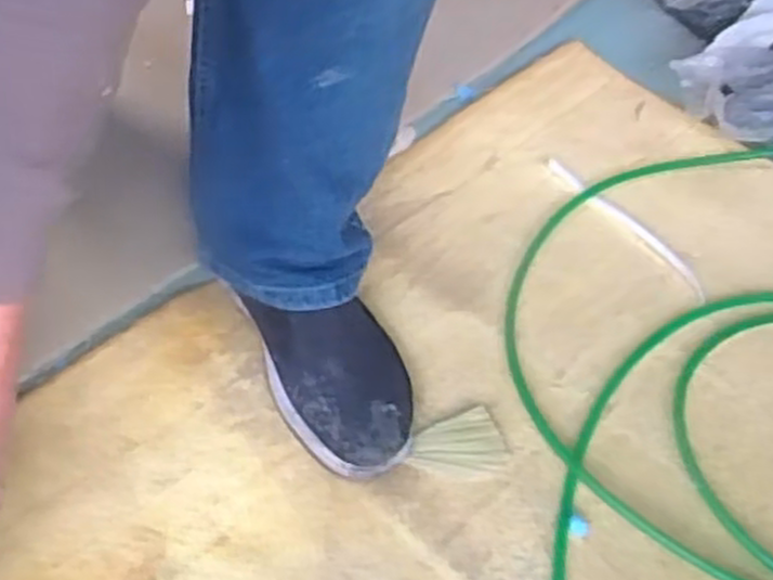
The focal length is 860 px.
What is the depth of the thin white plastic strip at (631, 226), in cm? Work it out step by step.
Endpoints: (548, 158), (705, 292)
True size ≈ 21.0 cm
Apparent size = √((705 - 548)² + (292 - 158)²) = 206 px
Distance from the camera = focal length · true size / apparent size = 860 · 21.0 / 206 = 87.7 cm
